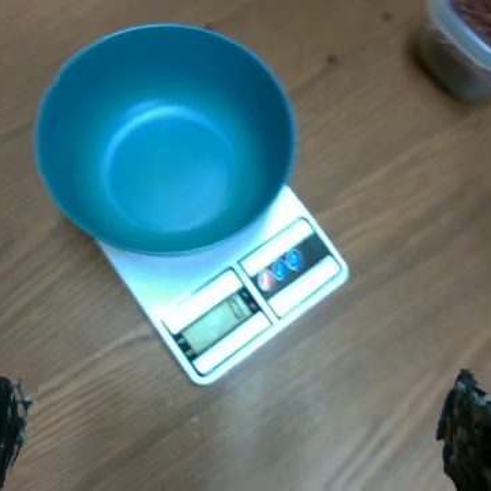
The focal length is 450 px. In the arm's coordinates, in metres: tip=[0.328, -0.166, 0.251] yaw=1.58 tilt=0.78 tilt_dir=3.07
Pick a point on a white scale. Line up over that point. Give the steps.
White scale: at (224, 295)
Where the gripper would land: (209, 396)
Offset right in the picture: about 0.009 m
Offset up in the picture: about 0.074 m
Picture right, in the arm's axes = (cos(yaw), sin(yaw)) = (cos(1.58), sin(1.58)) = (-0.009, 1.000)
Picture up, in the arm's axes = (-sin(yaw), cos(yaw)) = (-1.000, -0.009)
Move = offset right * picture right + offset up * picture up = 0.009 * (-0.009, 1.000) + 0.074 * (-1.000, -0.009) = (-0.074, 0.008) m
New position = tip + move = (0.328, -0.166) + (-0.074, 0.008) = (0.254, -0.158) m
Distance to move = sqrt((-0.074)^2 + 0.008^2) = 0.074 m
Lined up before moving (within 0.02 m)? 0.074 >= 0.02, so no
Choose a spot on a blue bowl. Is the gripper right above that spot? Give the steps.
Blue bowl: at (167, 130)
Where the gripper would land: (209, 396)
Offset right in the picture: about -0.040 m
Offset up in the picture: about 0.201 m
Picture right, in the arm's axes = (cos(yaw), sin(yaw)) = (cos(1.58), sin(1.58)) = (-0.009, 1.000)
Picture up, in the arm's axes = (-sin(yaw), cos(yaw)) = (-1.000, -0.009)
Move = offset right * picture right + offset up * picture up = -0.040 * (-0.009, 1.000) + 0.201 * (-1.000, -0.009) = (-0.201, -0.042) m
New position = tip + move = (0.328, -0.166) + (-0.201, -0.042) = (0.127, -0.208) m
Distance to move = sqrt((-0.201)^2 + (-0.042)^2) = 0.205 m
Lined up (within 0.02 m)? 0.205 >= 0.02, so no
